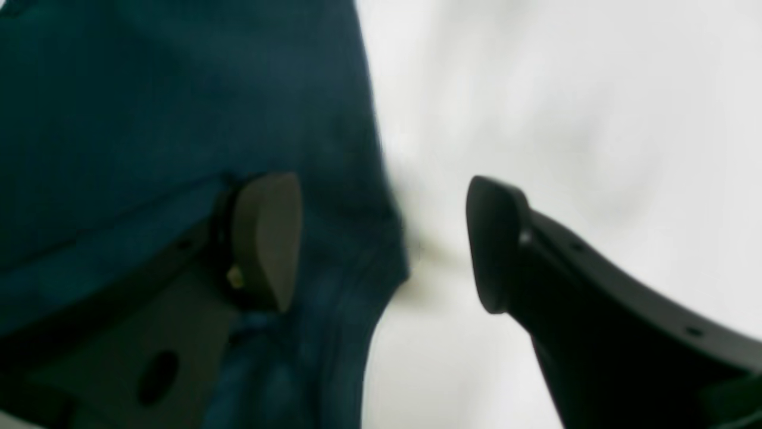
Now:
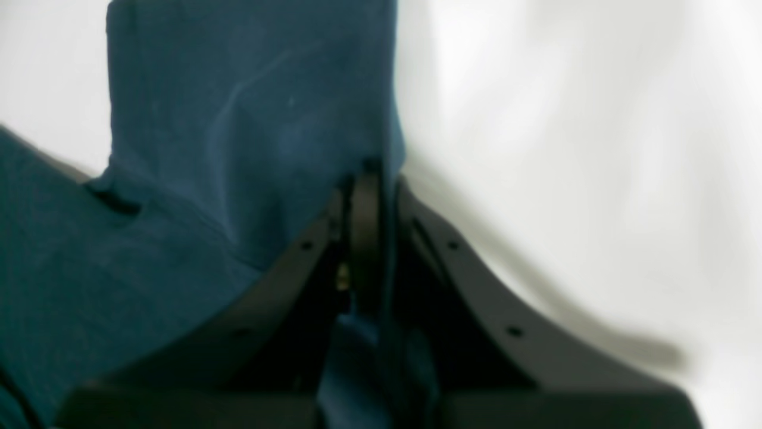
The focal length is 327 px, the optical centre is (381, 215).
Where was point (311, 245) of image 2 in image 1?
on the gripper
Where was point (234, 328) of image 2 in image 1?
on the gripper
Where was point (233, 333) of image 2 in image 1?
on the gripper
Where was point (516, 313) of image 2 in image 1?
on the gripper
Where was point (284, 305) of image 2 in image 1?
on the gripper
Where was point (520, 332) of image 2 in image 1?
on the gripper
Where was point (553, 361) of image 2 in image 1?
on the gripper
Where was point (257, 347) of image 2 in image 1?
on the gripper
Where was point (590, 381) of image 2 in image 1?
on the gripper
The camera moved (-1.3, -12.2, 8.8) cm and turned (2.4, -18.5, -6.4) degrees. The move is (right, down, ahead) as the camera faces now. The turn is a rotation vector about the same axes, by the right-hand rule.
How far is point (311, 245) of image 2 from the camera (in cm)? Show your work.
Same point in image 1: it moves with the camera, so can't triangulate
Depth by eye ≈ 8.5 cm
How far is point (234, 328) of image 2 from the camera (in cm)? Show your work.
Same point in image 1: it moves with the camera, so can't triangulate
Depth by eye ≈ 5.9 cm
